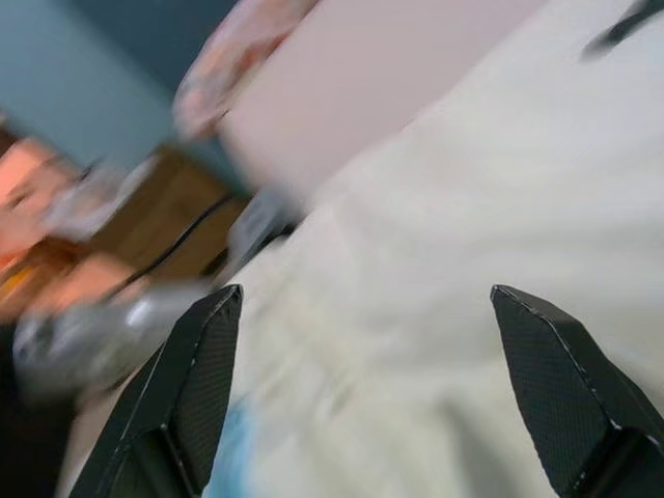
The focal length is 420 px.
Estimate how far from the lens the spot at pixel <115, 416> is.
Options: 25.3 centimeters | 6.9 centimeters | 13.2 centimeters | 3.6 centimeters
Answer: 6.9 centimeters
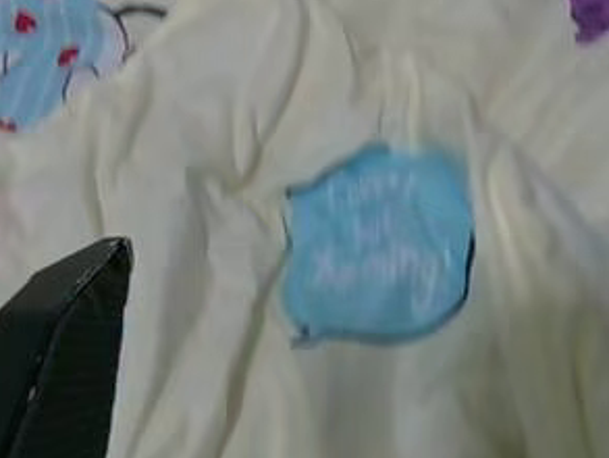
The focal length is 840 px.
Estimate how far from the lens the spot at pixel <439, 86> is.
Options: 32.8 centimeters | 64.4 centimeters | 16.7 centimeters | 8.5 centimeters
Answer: 32.8 centimeters
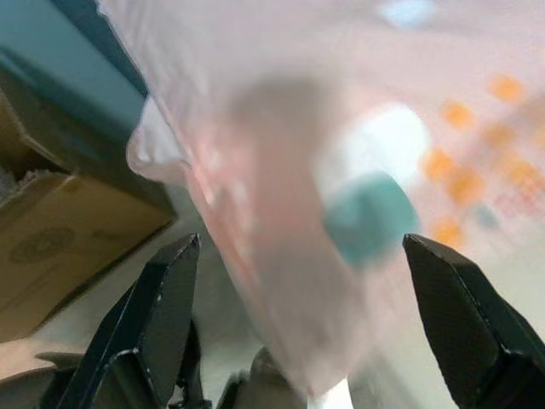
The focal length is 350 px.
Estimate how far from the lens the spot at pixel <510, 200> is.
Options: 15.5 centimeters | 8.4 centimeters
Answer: 15.5 centimeters
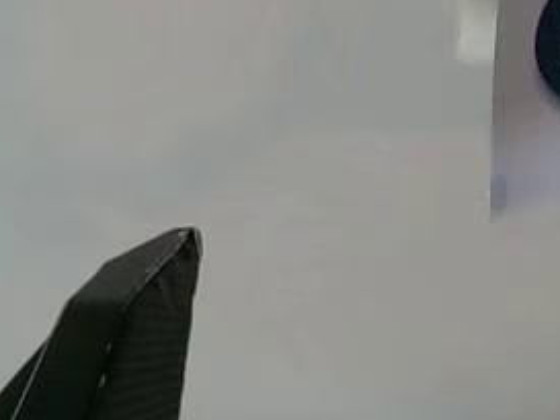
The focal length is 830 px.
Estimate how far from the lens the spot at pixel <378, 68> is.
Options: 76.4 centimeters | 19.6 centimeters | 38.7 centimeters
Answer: 19.6 centimeters
